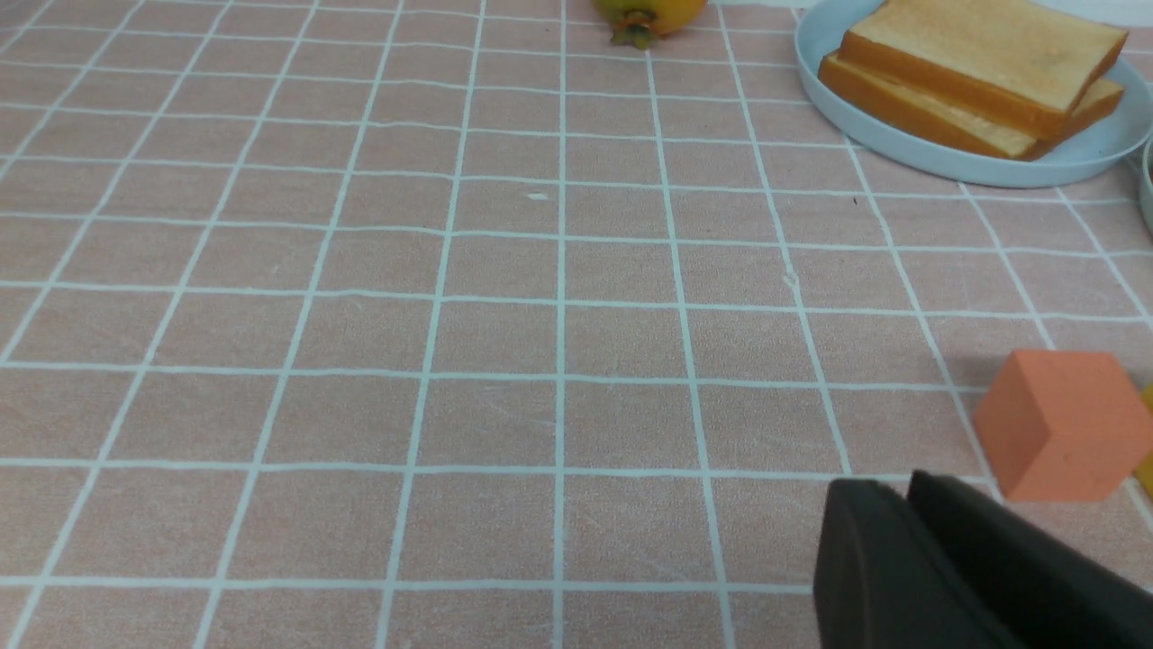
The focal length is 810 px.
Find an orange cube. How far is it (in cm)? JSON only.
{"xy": [1059, 424], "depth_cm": 23.9}
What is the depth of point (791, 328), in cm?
30.9
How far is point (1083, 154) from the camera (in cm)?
40.0
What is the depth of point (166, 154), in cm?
34.6
